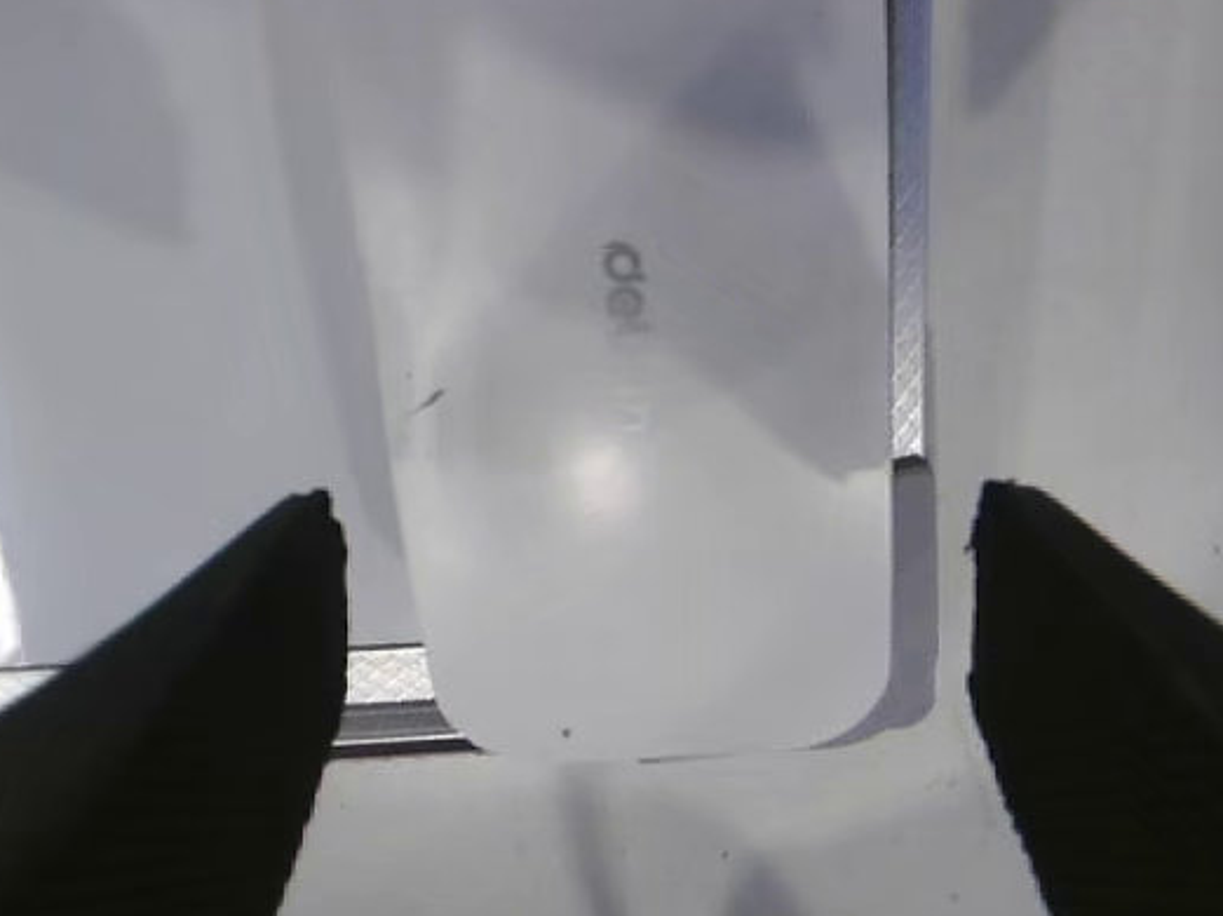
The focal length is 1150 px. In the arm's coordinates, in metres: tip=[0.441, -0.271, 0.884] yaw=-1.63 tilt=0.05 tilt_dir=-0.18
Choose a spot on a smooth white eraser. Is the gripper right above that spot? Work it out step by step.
Smooth white eraser: at (625, 268)
Going straight down, the gripper lands at: (648, 442)
Error right in the image ~ -0.003 m
Error up in the image ~ 0.023 m
Image right, in the arm's axes = (cos(yaw), sin(yaw)) = (cos(-1.63), sin(-1.63)) = (-0.059, -0.998)
Image up, in the arm's axes = (-sin(yaw), cos(yaw)) = (0.998, -0.059)
Move = error right * image right + error up * image up = -0.003 * (-0.059, -0.998) + 0.023 * (0.998, -0.059) = (0.023, 0.002) m
New position = tip + move = (0.441, -0.271) + (0.023, 0.002) = (0.464, -0.269) m
Length of the move = sqrt(0.023**2 + 0.002**2) = 0.023 m
Lined up (within 0.02 m)? 0.023 >= 0.02, so no
